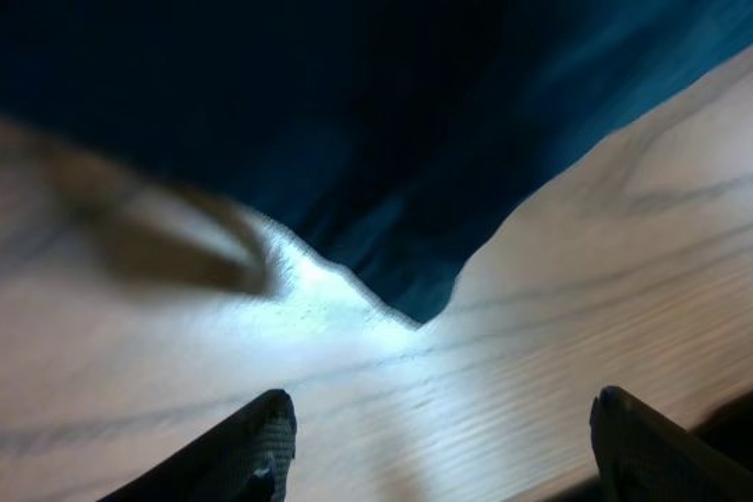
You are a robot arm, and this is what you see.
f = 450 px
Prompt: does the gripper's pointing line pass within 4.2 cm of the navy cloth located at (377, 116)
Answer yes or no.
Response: No.

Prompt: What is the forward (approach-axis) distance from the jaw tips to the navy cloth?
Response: Estimated 3.5 cm.

